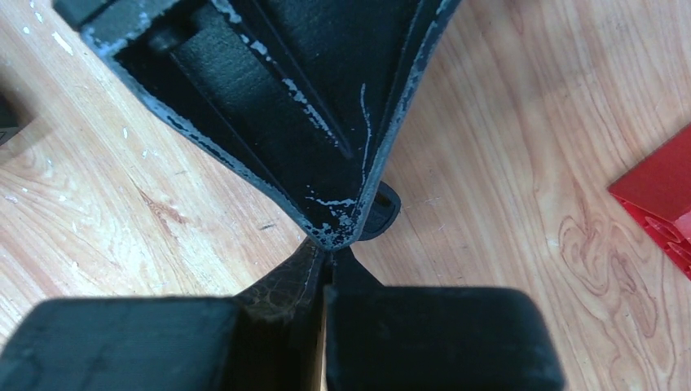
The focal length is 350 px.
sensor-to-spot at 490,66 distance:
5 inches
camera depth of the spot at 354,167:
3 inches
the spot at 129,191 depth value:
6 inches
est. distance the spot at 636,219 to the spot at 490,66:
4 inches
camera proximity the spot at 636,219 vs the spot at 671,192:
the spot at 671,192
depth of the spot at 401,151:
6 inches
